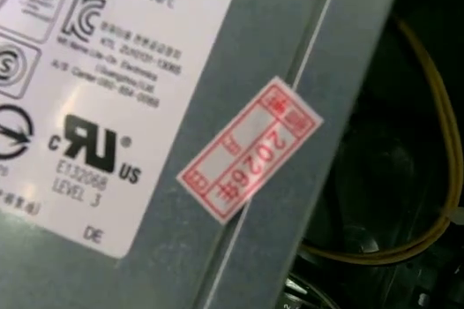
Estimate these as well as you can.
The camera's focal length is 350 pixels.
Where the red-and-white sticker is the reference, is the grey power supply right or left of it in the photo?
Left.

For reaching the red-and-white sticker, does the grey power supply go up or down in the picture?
Up.

